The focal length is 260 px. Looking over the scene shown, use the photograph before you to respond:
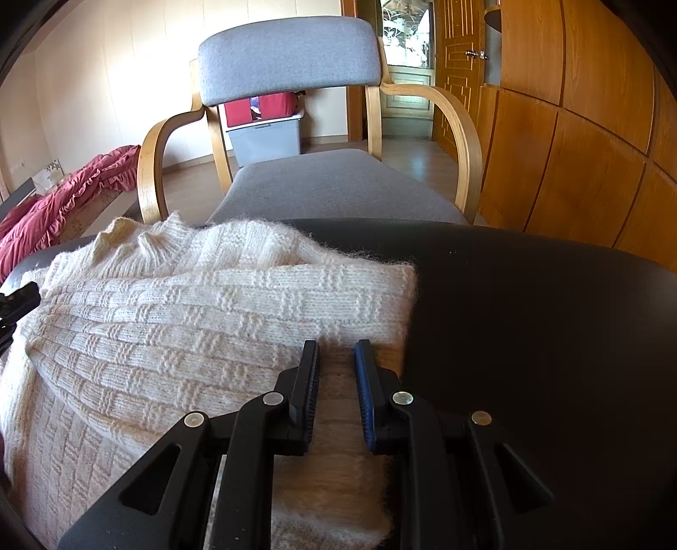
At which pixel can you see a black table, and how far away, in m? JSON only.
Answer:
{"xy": [529, 317], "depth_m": 0.138}

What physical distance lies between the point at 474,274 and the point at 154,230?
28.6 cm

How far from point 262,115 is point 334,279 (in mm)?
1873

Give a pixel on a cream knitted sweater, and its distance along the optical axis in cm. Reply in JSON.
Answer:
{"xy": [212, 305], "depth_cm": 13.5}

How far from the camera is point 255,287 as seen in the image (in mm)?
142

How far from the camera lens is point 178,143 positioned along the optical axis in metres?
1.900

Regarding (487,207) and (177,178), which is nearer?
(487,207)

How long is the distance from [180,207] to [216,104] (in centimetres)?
120.8

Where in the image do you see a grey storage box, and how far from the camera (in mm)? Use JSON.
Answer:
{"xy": [267, 140], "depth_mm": 1687}

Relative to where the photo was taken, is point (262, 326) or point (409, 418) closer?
point (409, 418)

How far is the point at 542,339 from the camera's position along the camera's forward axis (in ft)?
0.412

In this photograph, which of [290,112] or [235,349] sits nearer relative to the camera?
[235,349]

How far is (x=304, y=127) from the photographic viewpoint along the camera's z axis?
1964 mm

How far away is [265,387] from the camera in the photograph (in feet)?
0.357

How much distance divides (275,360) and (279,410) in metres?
0.046

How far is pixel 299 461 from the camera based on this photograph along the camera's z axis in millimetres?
83

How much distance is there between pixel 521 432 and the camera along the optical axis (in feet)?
0.295

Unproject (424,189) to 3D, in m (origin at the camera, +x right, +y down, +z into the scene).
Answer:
(0.169, -0.171, 0.437)

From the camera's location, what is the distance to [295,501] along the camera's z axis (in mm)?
70

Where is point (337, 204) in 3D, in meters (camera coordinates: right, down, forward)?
(0.008, -0.125, 0.408)

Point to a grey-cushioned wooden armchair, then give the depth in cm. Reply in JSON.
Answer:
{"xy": [292, 59], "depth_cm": 45.1}
